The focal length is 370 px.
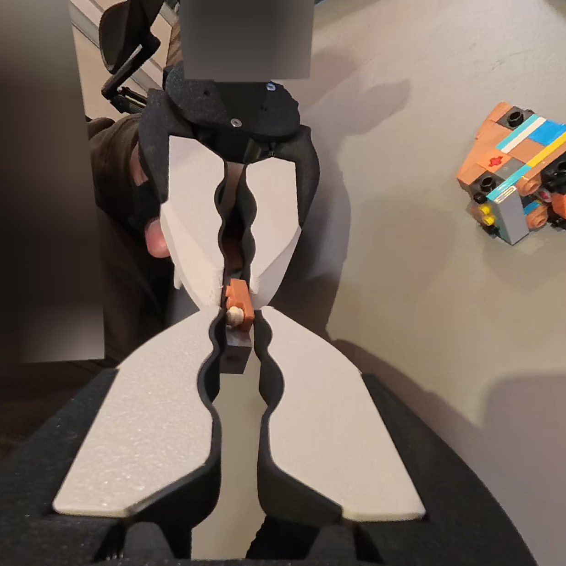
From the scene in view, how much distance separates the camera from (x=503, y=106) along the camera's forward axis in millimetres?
177

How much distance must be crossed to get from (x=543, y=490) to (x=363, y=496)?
0.11 metres

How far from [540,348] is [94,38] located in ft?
11.83

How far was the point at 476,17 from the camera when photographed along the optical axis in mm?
257

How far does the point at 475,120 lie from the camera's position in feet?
0.74

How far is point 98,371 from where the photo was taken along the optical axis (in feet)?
0.87

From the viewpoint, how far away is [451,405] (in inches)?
6.43

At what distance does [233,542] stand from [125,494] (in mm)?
172

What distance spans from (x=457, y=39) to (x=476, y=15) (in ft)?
0.05

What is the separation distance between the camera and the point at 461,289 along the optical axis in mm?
185

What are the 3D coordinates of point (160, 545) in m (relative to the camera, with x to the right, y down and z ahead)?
(-0.019, 0.041, 0.051)

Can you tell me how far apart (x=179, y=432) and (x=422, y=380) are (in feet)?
0.44

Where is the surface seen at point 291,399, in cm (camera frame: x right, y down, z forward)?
(0.1, 2.8, 8.5)

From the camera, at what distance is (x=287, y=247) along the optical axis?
17.4 cm

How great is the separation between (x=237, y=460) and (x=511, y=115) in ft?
0.71

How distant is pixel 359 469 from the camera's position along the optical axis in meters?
0.07

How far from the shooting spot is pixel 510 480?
5.52 inches

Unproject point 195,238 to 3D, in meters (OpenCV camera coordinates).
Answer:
(-0.038, -0.017, 0.157)
